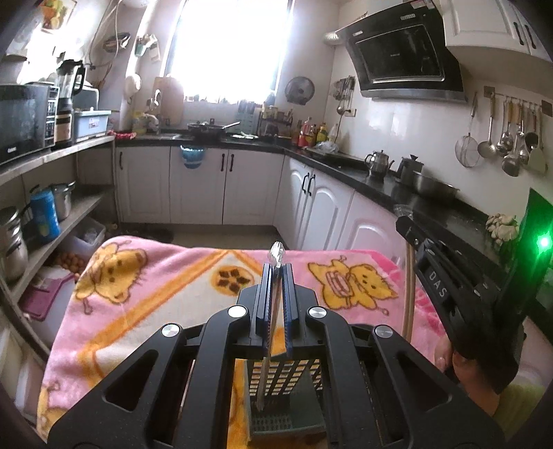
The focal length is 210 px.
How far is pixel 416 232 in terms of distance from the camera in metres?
0.165

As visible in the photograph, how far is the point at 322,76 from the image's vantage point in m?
1.787

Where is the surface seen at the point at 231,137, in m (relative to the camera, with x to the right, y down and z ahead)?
(-0.355, -0.656, 1.570)

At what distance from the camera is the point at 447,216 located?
1.816 ft

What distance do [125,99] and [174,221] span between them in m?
1.141

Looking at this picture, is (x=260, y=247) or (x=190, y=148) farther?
(x=260, y=247)

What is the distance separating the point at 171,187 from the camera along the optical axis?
4.487 feet

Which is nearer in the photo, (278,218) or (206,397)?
(206,397)

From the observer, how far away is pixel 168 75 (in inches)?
55.90

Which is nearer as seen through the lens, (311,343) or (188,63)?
(311,343)

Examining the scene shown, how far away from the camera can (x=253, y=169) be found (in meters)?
1.498

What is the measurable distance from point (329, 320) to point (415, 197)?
84.6cm

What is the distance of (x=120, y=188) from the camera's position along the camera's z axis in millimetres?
1226

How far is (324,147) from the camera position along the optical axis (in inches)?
64.76

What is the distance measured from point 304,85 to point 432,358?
7.176ft

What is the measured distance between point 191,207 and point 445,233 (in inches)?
59.30

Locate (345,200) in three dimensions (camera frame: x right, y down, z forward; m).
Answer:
(0.301, -0.086, 0.887)

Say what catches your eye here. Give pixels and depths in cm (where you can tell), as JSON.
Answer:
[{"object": "slim metal utensil", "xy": [277, 254]}, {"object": "pink blanket", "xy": [156, 294], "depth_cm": 33.4}, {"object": "open shelf rack", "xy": [74, 222]}, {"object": "dark perforated utensil holder", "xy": [297, 383], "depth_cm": 18.0}, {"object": "black counter", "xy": [432, 207]}, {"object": "wooden-handled utensil", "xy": [410, 294]}]
